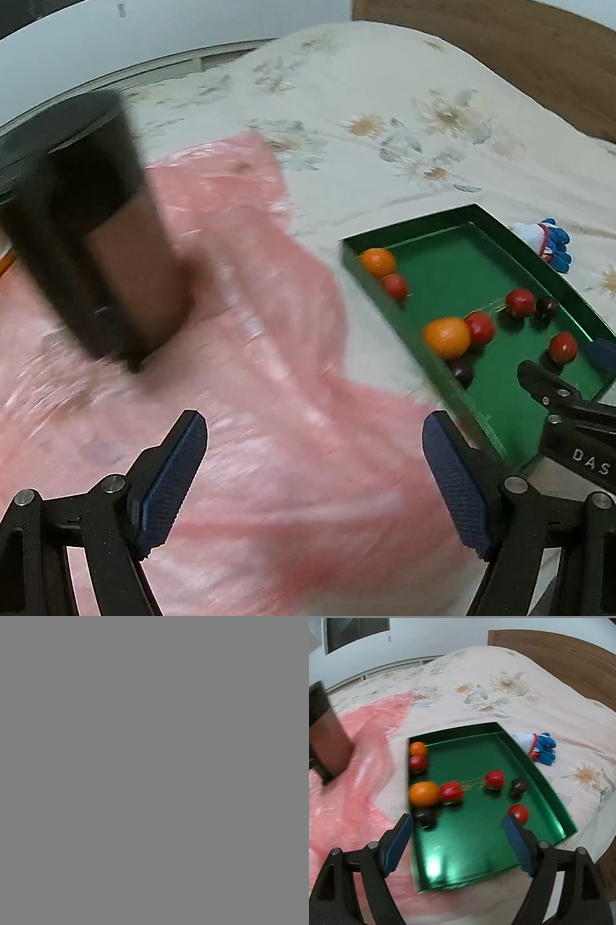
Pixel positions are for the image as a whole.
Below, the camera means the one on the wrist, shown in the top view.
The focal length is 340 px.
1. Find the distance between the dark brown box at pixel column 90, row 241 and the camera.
202 millimeters.
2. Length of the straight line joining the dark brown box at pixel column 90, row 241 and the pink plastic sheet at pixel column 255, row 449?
Somewhere around 195 millimeters.
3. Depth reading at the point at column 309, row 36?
853 millimeters or so.
